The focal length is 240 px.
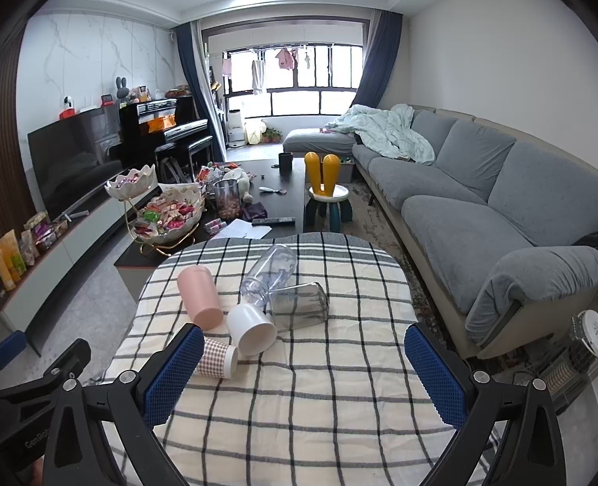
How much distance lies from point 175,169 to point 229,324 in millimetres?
2447

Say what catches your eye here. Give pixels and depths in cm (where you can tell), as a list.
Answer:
- checked tablecloth (320, 398): 29.0 cm
- clear cup (270, 273)
- grey sofa (477, 206): 102.9 cm
- checked paper cup (218, 360): 29.5 cm
- pink cup (200, 297): 38.4 cm
- white cup (251, 334): 33.1 cm

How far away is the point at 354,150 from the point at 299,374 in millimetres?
2242

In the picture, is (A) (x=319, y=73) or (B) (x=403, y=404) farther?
(A) (x=319, y=73)

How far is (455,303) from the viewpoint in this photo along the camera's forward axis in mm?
685

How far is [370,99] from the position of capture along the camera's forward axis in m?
2.791

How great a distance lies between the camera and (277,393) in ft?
0.979

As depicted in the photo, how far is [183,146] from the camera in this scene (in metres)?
2.355

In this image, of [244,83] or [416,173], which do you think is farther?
[244,83]

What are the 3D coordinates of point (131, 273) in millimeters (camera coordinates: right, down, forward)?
(-597, 98, 710)

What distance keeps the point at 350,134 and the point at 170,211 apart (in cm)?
215.9

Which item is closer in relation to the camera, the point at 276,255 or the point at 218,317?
the point at 218,317

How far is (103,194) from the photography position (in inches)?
60.06

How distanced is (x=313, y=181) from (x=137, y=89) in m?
2.236

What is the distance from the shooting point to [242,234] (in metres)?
0.817

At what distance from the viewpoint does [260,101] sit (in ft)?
13.655

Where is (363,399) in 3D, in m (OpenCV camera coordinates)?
(0.091, 0.221, 0.284)

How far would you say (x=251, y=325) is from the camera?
1.078ft
